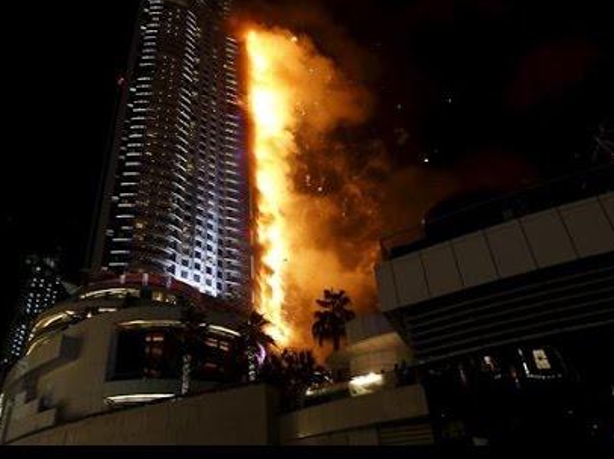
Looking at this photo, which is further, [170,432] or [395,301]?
[170,432]

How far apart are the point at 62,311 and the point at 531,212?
57.7m

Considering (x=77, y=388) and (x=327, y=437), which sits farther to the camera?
(x=77, y=388)

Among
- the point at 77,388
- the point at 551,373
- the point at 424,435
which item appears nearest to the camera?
the point at 551,373

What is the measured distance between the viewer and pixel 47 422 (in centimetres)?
4469

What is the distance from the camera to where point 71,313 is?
5899cm

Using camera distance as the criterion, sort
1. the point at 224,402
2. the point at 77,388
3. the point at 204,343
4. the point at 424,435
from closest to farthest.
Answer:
the point at 424,435 < the point at 224,402 < the point at 77,388 < the point at 204,343

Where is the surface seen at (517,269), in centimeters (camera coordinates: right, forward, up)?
(652, 1597, -120)

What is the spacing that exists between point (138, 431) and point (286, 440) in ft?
32.9

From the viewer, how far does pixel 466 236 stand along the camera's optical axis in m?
17.1

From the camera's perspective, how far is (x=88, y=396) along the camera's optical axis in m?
47.1

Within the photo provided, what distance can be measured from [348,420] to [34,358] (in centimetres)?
4384

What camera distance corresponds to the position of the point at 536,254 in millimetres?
15945

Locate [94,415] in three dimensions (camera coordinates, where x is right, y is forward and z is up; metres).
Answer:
(-14.71, 33.41, -12.85)

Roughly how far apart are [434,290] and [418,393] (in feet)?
24.8

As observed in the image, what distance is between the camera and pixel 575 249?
613 inches

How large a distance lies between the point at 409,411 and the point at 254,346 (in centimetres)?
4080

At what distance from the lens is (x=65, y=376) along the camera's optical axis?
49.5 m

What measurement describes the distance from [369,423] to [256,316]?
41561mm

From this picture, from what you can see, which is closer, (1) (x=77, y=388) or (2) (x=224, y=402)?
(2) (x=224, y=402)

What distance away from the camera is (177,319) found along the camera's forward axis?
54569 millimetres

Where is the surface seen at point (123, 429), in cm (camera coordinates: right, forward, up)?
(-1155, 3056, -1249)

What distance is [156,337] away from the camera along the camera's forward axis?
174ft
